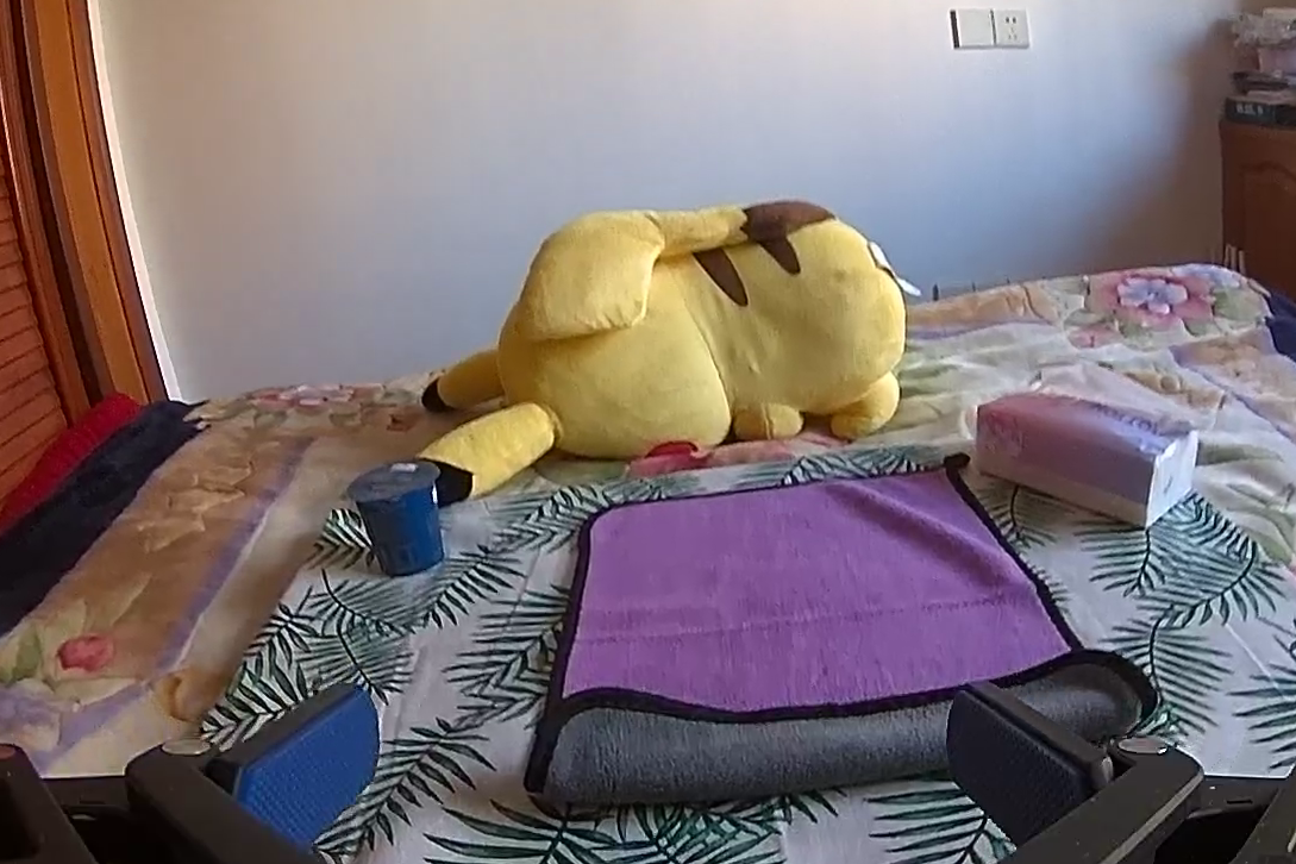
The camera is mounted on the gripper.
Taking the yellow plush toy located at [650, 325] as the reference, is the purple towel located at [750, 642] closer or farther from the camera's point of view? closer
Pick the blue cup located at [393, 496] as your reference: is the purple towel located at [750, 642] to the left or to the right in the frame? right
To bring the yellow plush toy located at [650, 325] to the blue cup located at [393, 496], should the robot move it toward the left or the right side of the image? left
